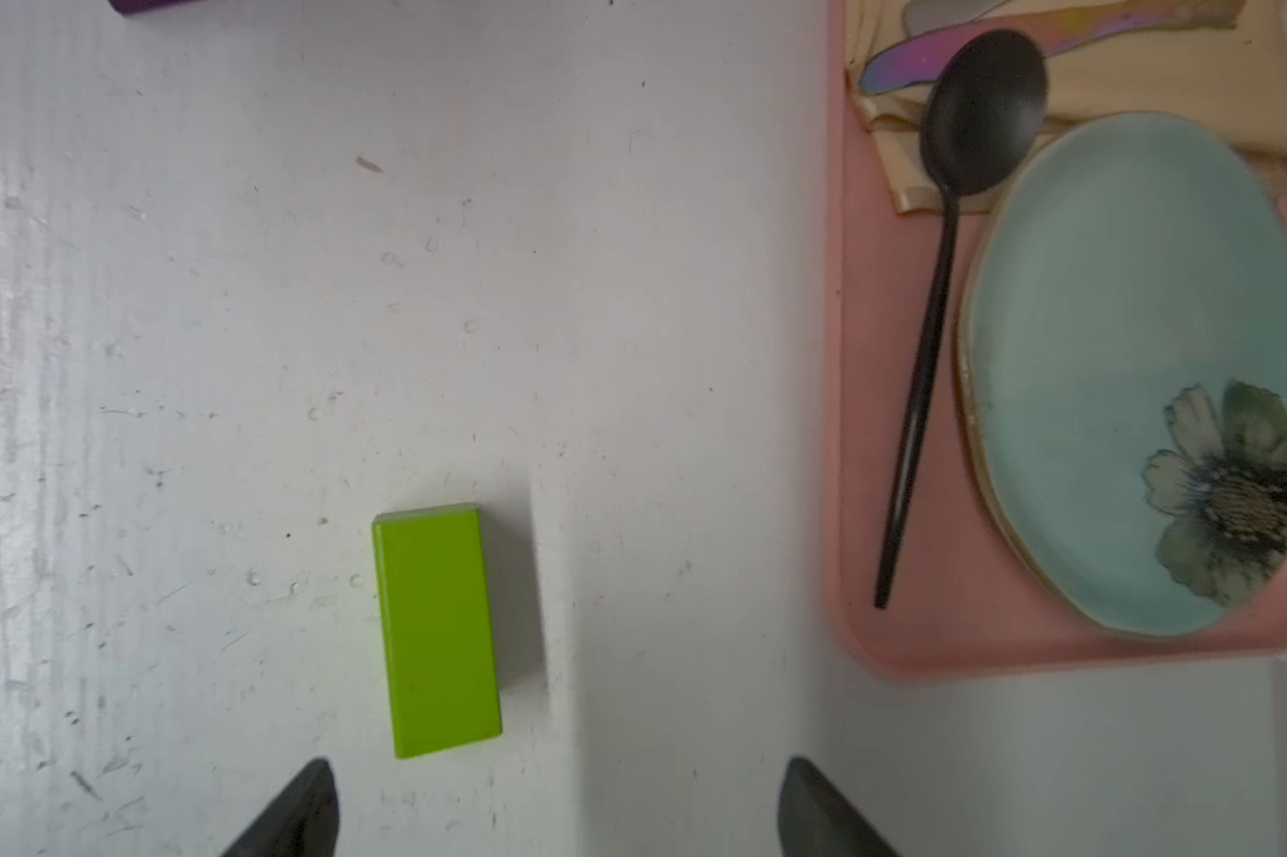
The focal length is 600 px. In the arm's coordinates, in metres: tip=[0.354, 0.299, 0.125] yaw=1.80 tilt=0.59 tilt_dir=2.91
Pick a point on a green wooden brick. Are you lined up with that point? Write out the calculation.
Green wooden brick: at (437, 627)
Spot straight below the gripper: (488, 661)
Gap right in the picture ≈ -0.014 m
Gap up in the picture ≈ 0.009 m
Picture right, in the arm's axes = (cos(yaw), sin(yaw)) = (cos(1.80), sin(1.80)) = (-0.227, 0.974)
Picture up, in the arm's axes = (-sin(yaw), cos(yaw)) = (-0.974, -0.227)
Move = gap right × picture right + gap up × picture up = -0.014 × (-0.227, 0.974) + 0.009 × (-0.974, -0.227) = (-0.006, -0.016) m
Target = tip + move = (0.354, 0.299) + (-0.006, -0.016) = (0.348, 0.283) m
Length of the move = √((-0.006)² + (-0.016)²) = 0.017 m
Lined up (within 0.02 m)? 0.017 < 0.02, so yes
